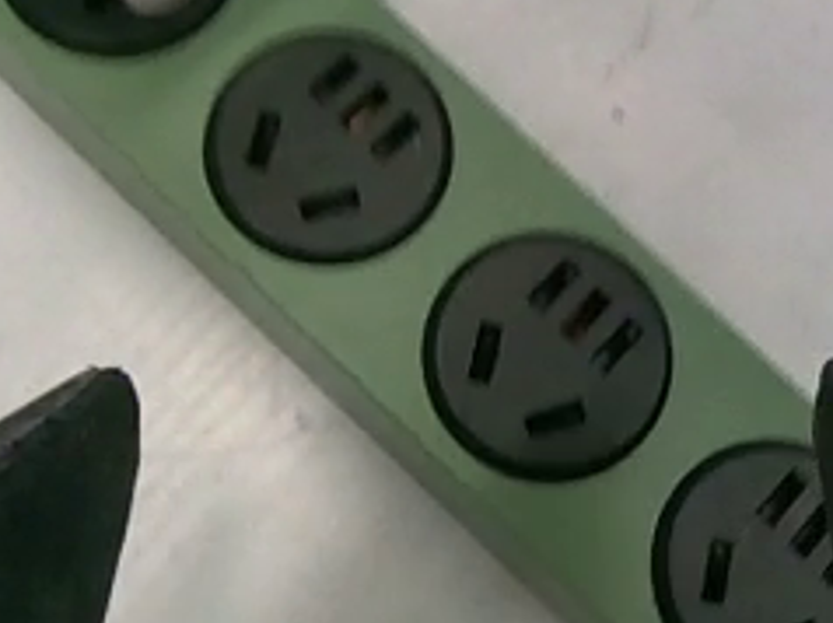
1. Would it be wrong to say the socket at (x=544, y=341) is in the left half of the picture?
yes
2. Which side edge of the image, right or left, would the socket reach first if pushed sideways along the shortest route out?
right
